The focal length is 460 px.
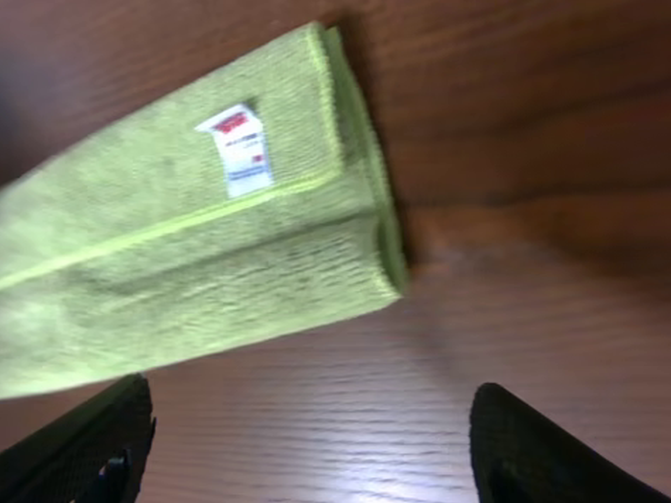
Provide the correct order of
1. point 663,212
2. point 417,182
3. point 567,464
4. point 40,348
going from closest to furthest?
point 567,464 < point 663,212 < point 417,182 < point 40,348

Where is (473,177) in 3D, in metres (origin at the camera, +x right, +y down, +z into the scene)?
(0.048, -0.026, 0.161)

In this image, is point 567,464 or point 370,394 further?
point 370,394

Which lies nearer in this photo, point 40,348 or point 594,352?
point 594,352

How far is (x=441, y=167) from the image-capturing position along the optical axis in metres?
0.165

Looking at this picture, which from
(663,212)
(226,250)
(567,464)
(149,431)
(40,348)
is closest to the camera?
(567,464)

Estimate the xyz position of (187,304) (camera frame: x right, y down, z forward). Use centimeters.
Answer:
(-6.0, 2.1, 18.3)

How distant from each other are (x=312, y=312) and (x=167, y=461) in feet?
0.391

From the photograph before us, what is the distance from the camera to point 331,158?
161mm

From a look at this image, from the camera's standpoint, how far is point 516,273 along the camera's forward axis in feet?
0.509

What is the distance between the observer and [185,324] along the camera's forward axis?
0.600 feet

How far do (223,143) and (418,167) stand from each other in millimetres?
77

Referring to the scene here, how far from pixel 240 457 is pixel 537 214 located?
15.4cm

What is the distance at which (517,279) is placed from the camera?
6.10 inches

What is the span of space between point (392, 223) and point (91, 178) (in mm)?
143

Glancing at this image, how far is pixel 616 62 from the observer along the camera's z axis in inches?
5.68

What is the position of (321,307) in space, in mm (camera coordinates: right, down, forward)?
(-5, 19, 160)

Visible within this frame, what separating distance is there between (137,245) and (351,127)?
0.366 feet

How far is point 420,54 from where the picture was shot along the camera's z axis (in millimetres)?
168

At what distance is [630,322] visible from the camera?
143 mm

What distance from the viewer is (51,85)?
0.253 meters

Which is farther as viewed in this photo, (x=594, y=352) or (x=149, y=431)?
(x=594, y=352)

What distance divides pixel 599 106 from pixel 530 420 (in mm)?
113
